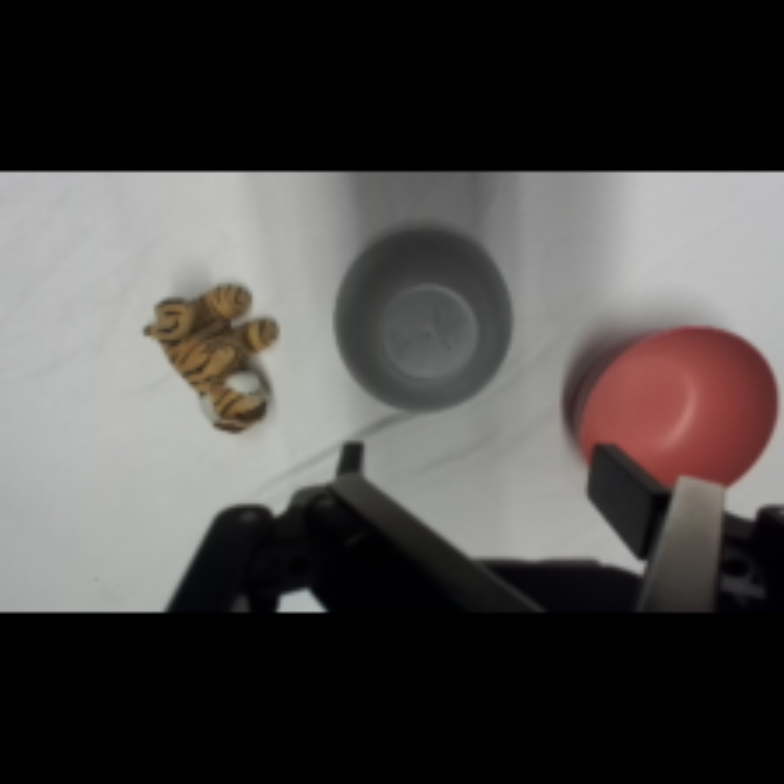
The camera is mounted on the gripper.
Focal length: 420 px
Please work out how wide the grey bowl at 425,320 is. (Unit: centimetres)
About 16.1 centimetres across.
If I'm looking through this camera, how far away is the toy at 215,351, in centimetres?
Looks like 36.6 centimetres.
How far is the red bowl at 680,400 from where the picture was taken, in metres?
That's 0.444 metres.
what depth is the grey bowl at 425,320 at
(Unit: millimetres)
It's roughly 361 millimetres from the lens.
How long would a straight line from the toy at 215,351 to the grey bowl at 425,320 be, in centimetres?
approx 18.3 centimetres
